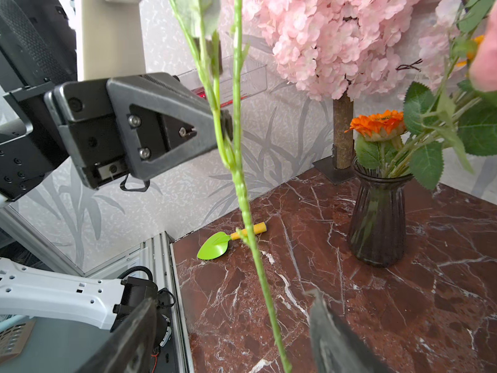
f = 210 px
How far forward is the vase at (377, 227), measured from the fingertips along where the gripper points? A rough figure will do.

roughly 25 centimeters

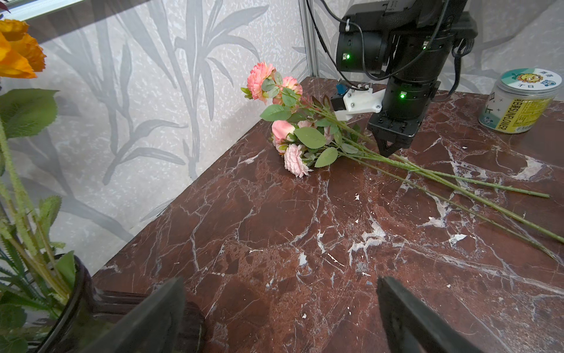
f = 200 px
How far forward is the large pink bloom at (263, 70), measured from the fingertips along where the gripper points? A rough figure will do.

roughly 39 centimeters

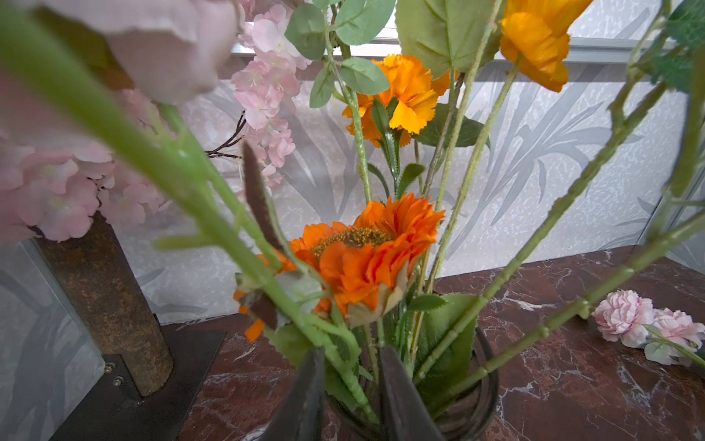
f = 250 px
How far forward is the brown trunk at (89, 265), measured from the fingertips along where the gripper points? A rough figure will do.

roughly 13 centimeters

